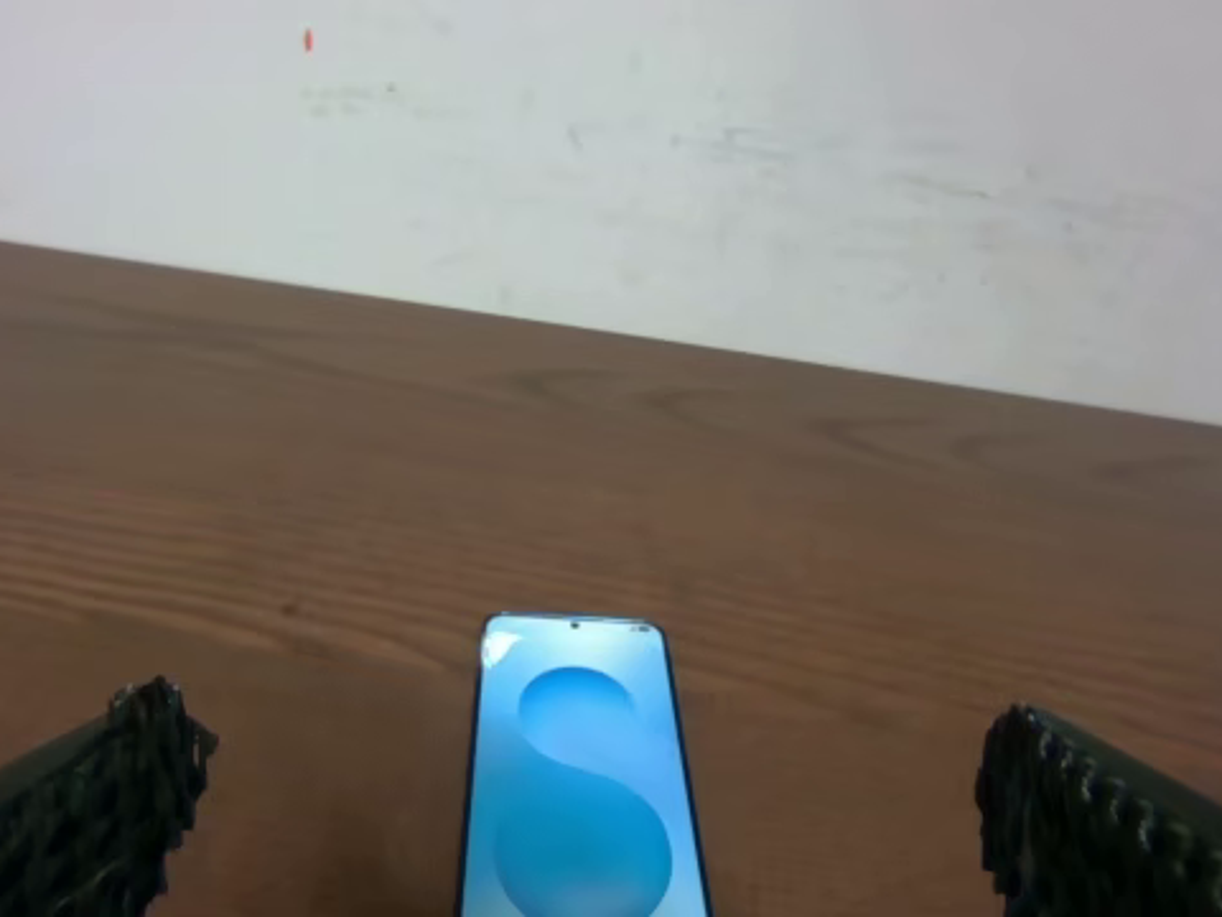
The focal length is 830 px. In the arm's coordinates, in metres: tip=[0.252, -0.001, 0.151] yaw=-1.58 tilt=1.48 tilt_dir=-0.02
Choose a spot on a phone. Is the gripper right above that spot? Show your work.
Phone: at (579, 813)
Where the gripper would land: below the image
Offset right in the image ≈ 0.020 m
Offset up in the image ≈ 0.104 m
Image right, in the arm's axes = (cos(yaw), sin(yaw)) = (cos(-1.58), sin(-1.58)) = (-0.009, -1.000)
Image up, in the arm's axes = (-sin(yaw), cos(yaw)) = (1.000, -0.009)
Move = offset right × image right + offset up × image up = 0.020 × (-0.009, -1.000) + 0.104 × (1.000, -0.009) = (0.104, -0.021) m
Target = tip + move = (0.252, -0.001) + (0.104, -0.021) = (0.356, -0.022) m
Length of the move = √(0.104² + (-0.021)²) = 0.106 m
Lined up (within 0.02 m)? 0.106 ≥ 0.02, so no
